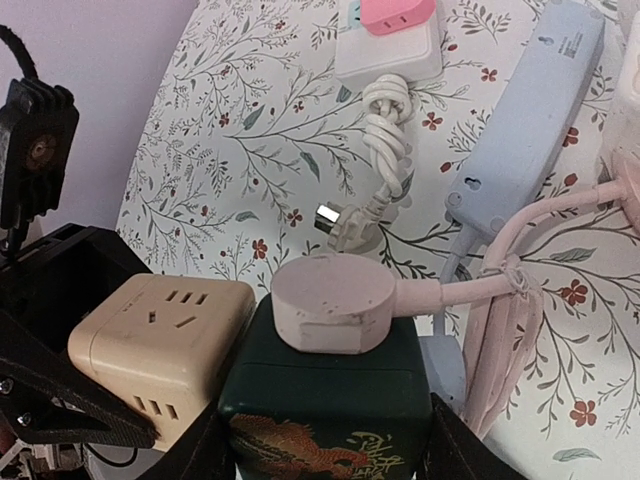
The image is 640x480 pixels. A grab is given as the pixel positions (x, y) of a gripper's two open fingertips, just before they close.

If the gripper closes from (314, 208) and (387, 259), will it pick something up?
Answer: No

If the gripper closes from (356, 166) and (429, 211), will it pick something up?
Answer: Yes

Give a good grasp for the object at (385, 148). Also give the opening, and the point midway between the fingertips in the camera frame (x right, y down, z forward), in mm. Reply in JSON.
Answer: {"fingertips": [[323, 202], [423, 185]], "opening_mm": 78, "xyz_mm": [34, -30, 234]}

